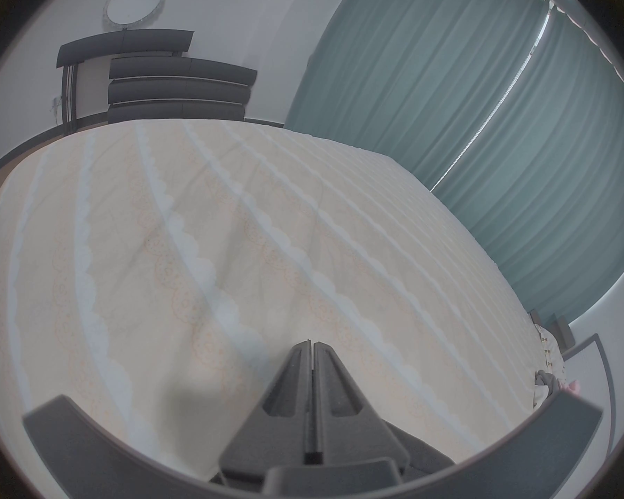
By my estimate, the spot at (289, 99) is 159.0 cm from the camera.
The spot at (457, 181) is more remote from the camera than the spot at (366, 384) by 88.7 cm.
A string stretched from the spot at (156, 257) to the spot at (405, 154) would measure 154.5 cm.
Seen from the camera, the spot at (405, 154) lies at a depth of 119.0 cm.
